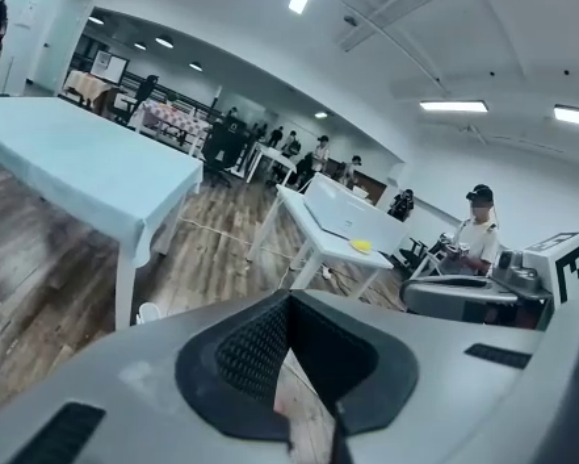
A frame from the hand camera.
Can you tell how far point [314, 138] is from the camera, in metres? ~5.19 meters
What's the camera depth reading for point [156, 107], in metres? ~2.13 meters
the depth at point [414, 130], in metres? ~4.09 meters
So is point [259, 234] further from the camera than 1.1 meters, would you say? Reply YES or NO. YES
